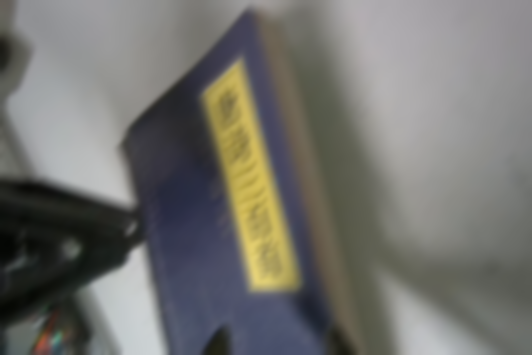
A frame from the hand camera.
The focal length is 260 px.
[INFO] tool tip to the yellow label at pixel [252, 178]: 6 cm
